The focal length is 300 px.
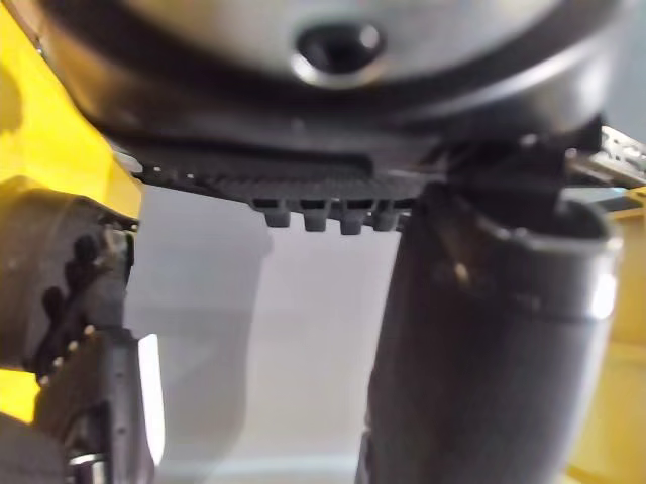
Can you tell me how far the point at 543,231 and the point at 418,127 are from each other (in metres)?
0.02

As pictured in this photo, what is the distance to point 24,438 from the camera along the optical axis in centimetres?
8.7

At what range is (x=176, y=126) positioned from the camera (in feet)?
0.16

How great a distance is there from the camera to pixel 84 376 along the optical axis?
0.18 metres

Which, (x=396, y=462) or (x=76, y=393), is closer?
(x=396, y=462)

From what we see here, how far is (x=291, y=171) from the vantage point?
6.0 cm

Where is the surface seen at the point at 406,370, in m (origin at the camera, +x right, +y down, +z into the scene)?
(0.015, 0.023, 0.062)

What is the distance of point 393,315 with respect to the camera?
6.6 cm

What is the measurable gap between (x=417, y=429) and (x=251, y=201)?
0.07 metres

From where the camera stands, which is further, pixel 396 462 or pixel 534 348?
pixel 396 462

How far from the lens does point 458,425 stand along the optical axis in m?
0.05

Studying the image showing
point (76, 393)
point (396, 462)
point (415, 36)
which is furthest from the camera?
point (76, 393)

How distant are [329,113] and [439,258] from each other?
30 millimetres

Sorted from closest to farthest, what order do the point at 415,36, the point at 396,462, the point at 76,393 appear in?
the point at 415,36 < the point at 396,462 < the point at 76,393

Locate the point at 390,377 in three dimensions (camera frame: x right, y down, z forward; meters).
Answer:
(0.012, 0.026, 0.067)

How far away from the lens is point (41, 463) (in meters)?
0.09

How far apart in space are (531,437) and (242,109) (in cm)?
7.0

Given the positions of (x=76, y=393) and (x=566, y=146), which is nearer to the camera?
(x=566, y=146)

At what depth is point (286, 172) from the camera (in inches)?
2.40

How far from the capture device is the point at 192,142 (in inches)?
2.08

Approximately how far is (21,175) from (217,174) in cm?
31.8

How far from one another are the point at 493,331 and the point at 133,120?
0.07m

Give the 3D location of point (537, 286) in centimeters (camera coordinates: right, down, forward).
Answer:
(2.9, 0.4, 4.3)
